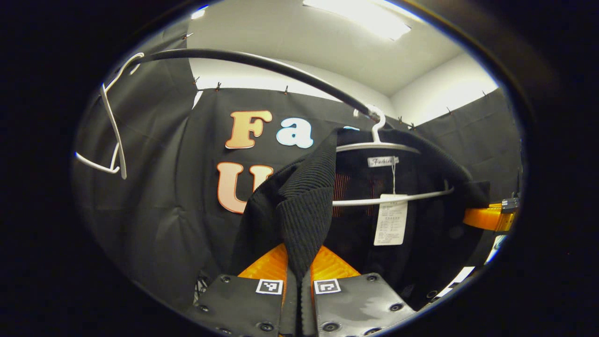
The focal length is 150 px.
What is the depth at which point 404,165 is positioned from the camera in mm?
198

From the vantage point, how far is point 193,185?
0.741m

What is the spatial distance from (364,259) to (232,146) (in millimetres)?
872

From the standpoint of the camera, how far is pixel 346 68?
166.3 centimetres

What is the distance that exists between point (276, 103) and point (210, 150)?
572 millimetres

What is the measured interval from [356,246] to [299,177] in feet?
0.518

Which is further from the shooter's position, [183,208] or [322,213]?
[183,208]

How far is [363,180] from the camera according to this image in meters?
0.215

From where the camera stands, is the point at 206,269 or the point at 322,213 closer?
the point at 322,213

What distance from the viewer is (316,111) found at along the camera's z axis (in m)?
0.991

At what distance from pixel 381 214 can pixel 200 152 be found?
996mm

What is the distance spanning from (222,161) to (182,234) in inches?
22.63

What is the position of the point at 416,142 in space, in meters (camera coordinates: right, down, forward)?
(0.183, -0.051, 0.178)

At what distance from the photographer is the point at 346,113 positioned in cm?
103.8

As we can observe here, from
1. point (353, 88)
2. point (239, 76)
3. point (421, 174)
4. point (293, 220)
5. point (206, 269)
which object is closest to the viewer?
point (293, 220)

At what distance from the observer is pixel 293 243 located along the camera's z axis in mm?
97

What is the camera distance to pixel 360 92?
1.809 meters

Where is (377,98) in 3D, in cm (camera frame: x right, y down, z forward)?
(126.4, -131.4, 190.8)

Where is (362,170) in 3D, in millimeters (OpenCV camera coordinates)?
(98, -1, 219)

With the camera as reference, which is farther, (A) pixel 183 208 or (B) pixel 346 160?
(A) pixel 183 208

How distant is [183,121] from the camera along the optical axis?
0.728m

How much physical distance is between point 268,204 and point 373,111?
250 millimetres

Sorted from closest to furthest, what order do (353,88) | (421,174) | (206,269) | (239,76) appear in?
(421,174)
(206,269)
(239,76)
(353,88)
